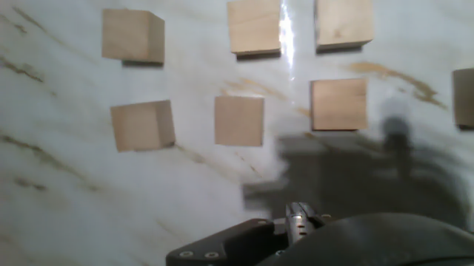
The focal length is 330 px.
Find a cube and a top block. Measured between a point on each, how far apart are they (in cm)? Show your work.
Cube: pixel (132, 26), depth: about 33.9 cm
Top block: pixel (254, 14), depth: about 32.4 cm
Difference across the image: about 12.3 cm
Depth difference = 33.9 - 32.4 = 1.5 cm
Straight-line distance = sqrt(difference across the image^2 + depth difference^2) = sqrt(12.3^2 + 1.5^2) = 12.4 cm
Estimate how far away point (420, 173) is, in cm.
37.0
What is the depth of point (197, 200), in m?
0.407
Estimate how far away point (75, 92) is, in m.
0.410
